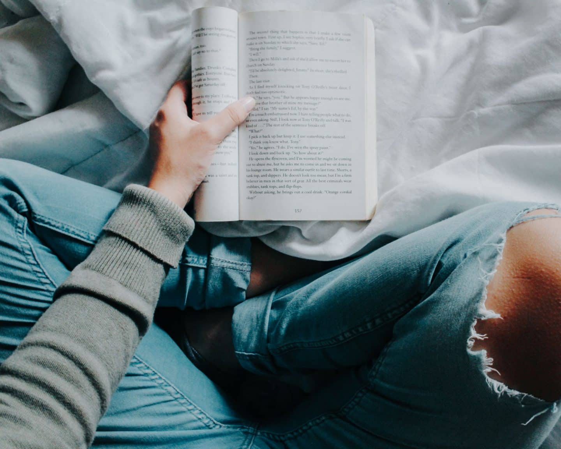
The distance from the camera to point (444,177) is 69.3 centimetres.
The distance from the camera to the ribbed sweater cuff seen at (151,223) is 64.2 centimetres.
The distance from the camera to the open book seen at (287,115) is 70.3 centimetres.
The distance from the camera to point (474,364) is 57.7 centimetres.
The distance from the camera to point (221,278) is 71.5 centimetres.
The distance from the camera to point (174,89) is 71.1 centimetres.
